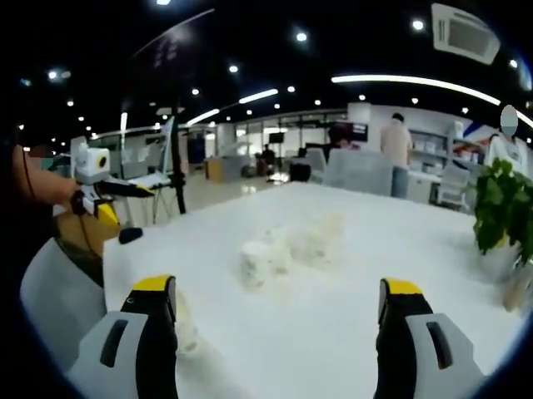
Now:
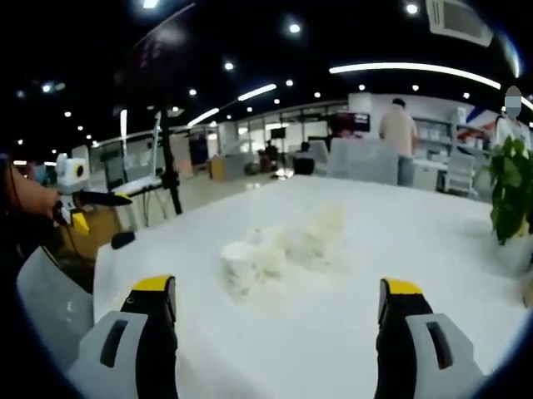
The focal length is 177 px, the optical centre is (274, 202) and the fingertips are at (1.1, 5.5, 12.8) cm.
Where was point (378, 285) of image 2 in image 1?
[378, 285]
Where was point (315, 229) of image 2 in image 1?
[317, 233]
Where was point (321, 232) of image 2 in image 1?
[322, 236]
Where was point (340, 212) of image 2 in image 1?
[339, 219]
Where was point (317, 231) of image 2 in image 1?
[319, 234]
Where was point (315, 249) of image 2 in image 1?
[318, 250]
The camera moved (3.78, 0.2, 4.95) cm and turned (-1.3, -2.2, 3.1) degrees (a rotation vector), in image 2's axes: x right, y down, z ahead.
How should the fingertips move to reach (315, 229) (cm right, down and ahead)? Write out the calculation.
Match in image 1: (317, 233)
Lens distortion: too large to triangulate
Estimated depth ≈ 28.1 cm
Right of the camera ≈ 6.6 cm
Down from the camera ≈ 4.5 cm
Offset = (right, down, depth) - fingertips = (6.6, 4.5, 28.1) - (1.1, 5.5, 12.8) = (5.5, -1.0, 15.3) cm
Between the fingers? no
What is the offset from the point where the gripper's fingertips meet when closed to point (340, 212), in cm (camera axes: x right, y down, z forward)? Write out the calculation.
Match in image 1: (339, 219)
Lens distortion: small
With the camera's turn undone = (339, 219) rotated by (1.3, 2.2, -3.1) degrees = (347, 211)
Parallax in x = 347 - 340 = 7 px, too small to triangulate
Estimated depth ≈ 34.1 cm
Right of the camera ≈ 13.2 cm
Down from the camera ≈ 2.1 cm
Offset = (right, down, depth) - fingertips = (13.2, 2.1, 34.1) - (1.1, 5.5, 12.8) = (12.1, -3.4, 21.3) cm
Between the fingers? no
